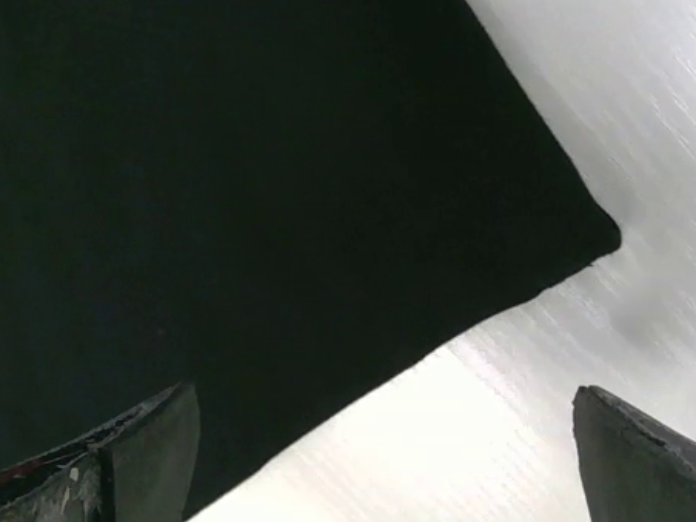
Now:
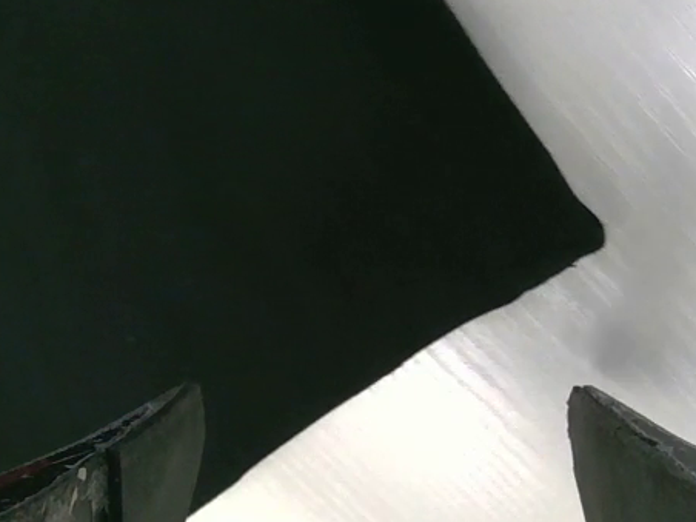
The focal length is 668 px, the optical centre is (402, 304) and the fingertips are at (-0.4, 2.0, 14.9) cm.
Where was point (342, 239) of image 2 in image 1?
[369, 237]
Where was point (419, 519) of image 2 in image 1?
[434, 510]
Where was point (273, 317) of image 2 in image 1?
[299, 312]
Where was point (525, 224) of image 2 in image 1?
[545, 224]
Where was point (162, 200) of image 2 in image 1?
[197, 200]
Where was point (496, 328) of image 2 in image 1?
[514, 325]
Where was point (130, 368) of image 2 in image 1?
[158, 360]
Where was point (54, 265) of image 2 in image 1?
[89, 260]
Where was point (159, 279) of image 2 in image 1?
[190, 275]
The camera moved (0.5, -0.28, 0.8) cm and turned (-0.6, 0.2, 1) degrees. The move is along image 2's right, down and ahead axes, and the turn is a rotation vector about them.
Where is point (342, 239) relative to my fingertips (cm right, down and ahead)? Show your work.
Match in image 1: (369, 237)
Lens distortion: small
Corrected for the turn = (369, 237) rotated by (0.6, -0.2, -1) degrees = (365, 231)
Shift in x = 365 - 342 = 23 px
Pixels from centre = 365 - 402 = -37 px
Depth = (focal length · move right - pixels from centre · move ahead) / shift = (668 · 0.5 - (-37) · 0.8) / 23 = (334 - (-29.6)) / 23 = 363.6 / 23 = 15.8 cm
Right of the camera = (x - centre x) · depth / focal length = (342 - 402) · 15.8 / 668 = -1.4 cm
Down from the camera = (y - centre y) · depth / focal length = (239 - 304) · 15.8 / 668 = -1.5 cm
Offset = (right, down, depth) - fingertips = (-1.4, -1.5, 15.8) - (-0.4, 2.0, 14.9) = (-1.0, -3.5, 0.9) cm
Between the fingers? no
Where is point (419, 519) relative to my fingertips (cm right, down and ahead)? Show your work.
Match in image 1: (434, 510)
Lens distortion: small
Corrected for the turn = (434, 510) rotated by (0.6, -0.2, -1) degrees = (435, 502)
Shift in y = 502 - 519 = -17 px
Pixels from centre = 502 - 304 = 198 px
Depth = (focal length · move down - pixels from centre · move ahead) / shift = (668 · (-0.28) - 198 · 0.8) / (-17) = (-187.04 - 158.4) / (-17) = -345.44 / (-17) = 20.3 cm
Right of the camera = (x - centre x) · depth / focal length = (419 - 402) · 20.3 / 668 = 0.5 cm
Down from the camera = (y - centre y) · depth / focal length = (519 - 304) · 20.3 / 668 = 6.5 cm
Offset = (right, down, depth) - fingertips = (0.5, 6.5, 20.3) - (-0.4, 2.0, 14.9) = (0.9, 4.5, 5.4) cm
Between the fingers? no
